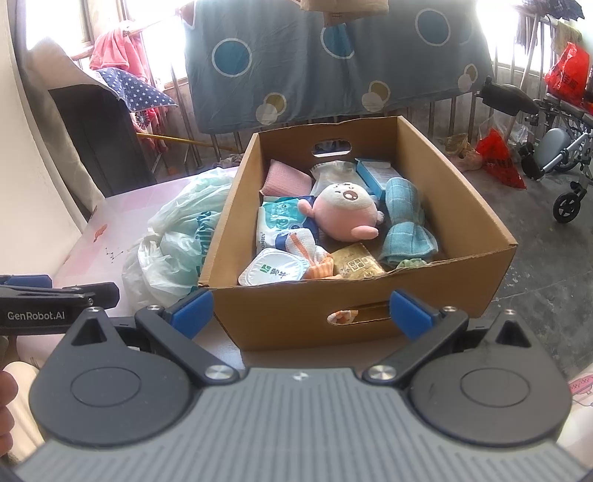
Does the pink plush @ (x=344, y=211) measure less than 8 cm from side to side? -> No
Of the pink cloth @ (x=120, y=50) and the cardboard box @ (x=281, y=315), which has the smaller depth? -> cardboard box
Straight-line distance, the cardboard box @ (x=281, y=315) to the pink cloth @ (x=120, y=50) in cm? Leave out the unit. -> 175.6
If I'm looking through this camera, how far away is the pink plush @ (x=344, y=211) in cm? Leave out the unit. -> 37.1
